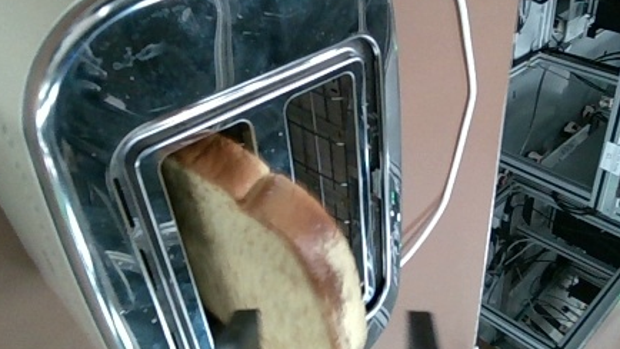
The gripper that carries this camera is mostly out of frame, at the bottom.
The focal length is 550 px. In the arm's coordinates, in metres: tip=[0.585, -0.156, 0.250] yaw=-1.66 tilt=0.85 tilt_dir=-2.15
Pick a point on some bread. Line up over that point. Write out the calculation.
Bread: pixel (263, 245)
Spot straight below the gripper: (239, 264)
Gap right in the image ≈ 0.004 m
Gap up in the image ≈ 0.013 m
Image right, in the arm's axes = (cos(yaw), sin(yaw)) = (cos(-1.66), sin(-1.66)) = (-0.089, -0.996)
Image up, in the arm's axes = (-sin(yaw), cos(yaw)) = (0.996, -0.089)
Move = gap right × image right + gap up × image up = 0.004 × (-0.089, -0.996) + 0.013 × (0.996, -0.089) = (0.013, -0.005) m
Goal = tip + move = (0.585, -0.156) + (0.013, -0.005) = (0.598, -0.161) m
Distance to move = √(0.013² + (-0.005)²) = 0.014 m
Already lined up (within 0.02 m)? 0.014 < 0.02, so yes
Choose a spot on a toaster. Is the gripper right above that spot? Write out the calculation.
Toaster: pixel (105, 32)
Spot straight below the gripper: (239, 264)
Gap right in the image ≈ -0.020 m
Gap up in the image ≈ 0.085 m
Image right, in the arm's axes = (cos(yaw), sin(yaw)) = (cos(-1.66), sin(-1.66)) = (-0.089, -0.996)
Image up, in the arm's axes = (-sin(yaw), cos(yaw)) = (0.996, -0.089)
Move = gap right × image right + gap up × image up = -0.020 × (-0.089, -0.996) + 0.085 × (0.996, -0.089) = (0.086, 0.012) m
Goal = tip + move = (0.585, -0.156) + (0.086, 0.012) = (0.671, -0.144) m
Distance to move = √(0.086² + 0.012²) = 0.087 m
Lined up (within 0.02 m)? 0.087 ≥ 0.02, so no
